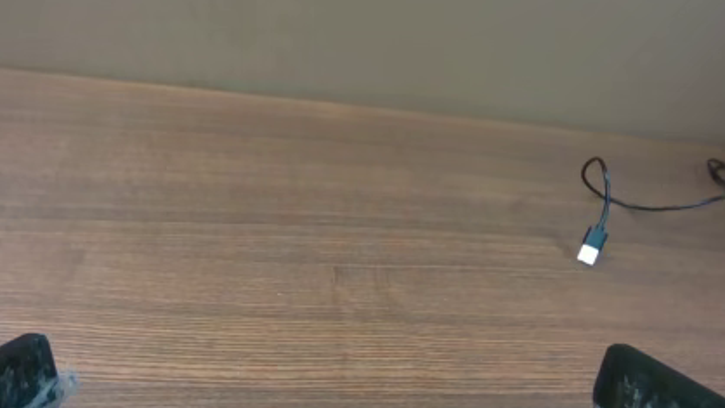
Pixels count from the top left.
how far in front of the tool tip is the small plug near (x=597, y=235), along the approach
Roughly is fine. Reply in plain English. The axial distance from the jaws to the small plug near (x=597, y=235) is 31 centimetres.
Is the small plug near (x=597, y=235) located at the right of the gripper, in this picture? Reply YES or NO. YES
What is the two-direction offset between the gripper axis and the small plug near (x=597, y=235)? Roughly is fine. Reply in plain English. The alignment correction needed for the small plug near (x=597, y=235) in the end effector's frame is 21 centimetres to the right and 17 centimetres down.
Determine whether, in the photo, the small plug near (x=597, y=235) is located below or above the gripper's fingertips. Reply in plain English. In the photo, the small plug near (x=597, y=235) is above the gripper's fingertips.
